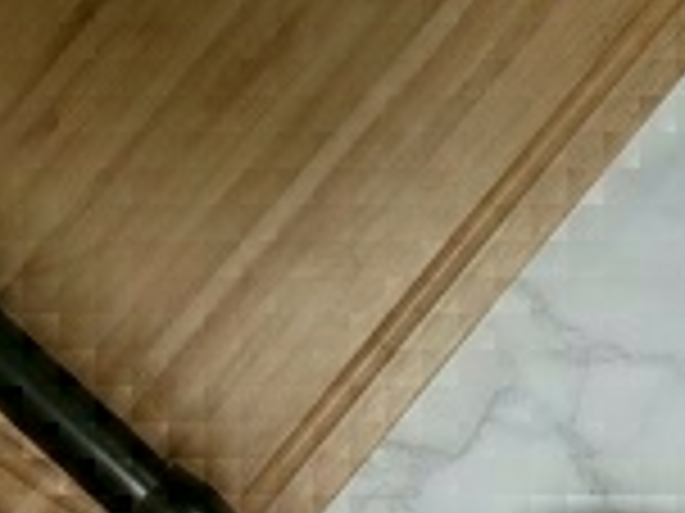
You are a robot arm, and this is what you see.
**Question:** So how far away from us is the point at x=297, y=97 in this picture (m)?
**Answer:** The camera is 0.471 metres from the point at x=297, y=97.

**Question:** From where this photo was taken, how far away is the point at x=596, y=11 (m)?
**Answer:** I'd say 0.473 metres.

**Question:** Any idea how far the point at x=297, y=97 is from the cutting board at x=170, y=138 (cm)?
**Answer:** It comes to 4.5 centimetres.

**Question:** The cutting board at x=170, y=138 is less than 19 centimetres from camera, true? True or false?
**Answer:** false

